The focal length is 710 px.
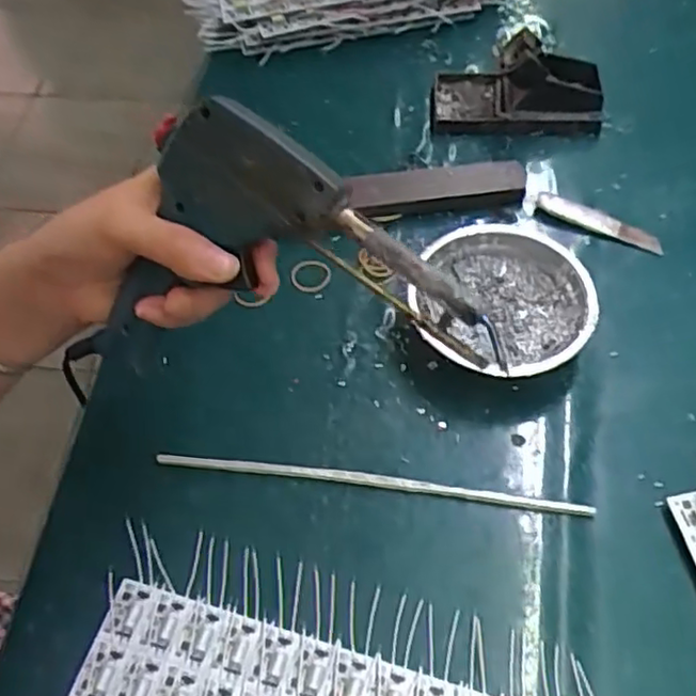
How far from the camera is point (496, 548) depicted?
43.3 cm

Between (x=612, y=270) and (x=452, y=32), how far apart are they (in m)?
0.301

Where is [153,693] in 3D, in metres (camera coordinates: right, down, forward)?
(-0.108, 0.192, 0.394)

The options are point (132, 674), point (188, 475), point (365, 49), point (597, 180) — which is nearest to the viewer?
point (132, 674)

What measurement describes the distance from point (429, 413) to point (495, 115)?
0.989 feet

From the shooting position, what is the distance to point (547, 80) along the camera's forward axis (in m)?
0.603

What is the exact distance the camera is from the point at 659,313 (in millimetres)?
533

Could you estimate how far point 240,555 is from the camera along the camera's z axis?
0.431m

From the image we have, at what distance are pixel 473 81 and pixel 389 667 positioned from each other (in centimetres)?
48.9

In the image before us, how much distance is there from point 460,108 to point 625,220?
176mm

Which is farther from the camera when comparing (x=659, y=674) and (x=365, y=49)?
(x=365, y=49)

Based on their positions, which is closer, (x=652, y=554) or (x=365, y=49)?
(x=652, y=554)

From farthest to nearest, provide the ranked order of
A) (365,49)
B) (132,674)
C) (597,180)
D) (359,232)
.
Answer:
(365,49), (597,180), (132,674), (359,232)

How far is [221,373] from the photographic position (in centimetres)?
50.6

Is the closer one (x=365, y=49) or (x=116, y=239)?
(x=116, y=239)

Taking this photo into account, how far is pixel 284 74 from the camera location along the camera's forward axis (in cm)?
69.3

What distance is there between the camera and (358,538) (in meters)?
0.435

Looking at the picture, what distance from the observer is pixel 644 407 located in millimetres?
488

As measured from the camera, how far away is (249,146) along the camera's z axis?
0.315 meters

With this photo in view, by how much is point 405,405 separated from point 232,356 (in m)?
0.131

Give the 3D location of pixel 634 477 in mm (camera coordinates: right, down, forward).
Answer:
(186, 84, 460)

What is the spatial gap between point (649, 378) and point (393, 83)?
35.8 cm

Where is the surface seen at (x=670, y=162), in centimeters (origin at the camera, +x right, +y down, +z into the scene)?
(27.4, -15.7, 60.3)
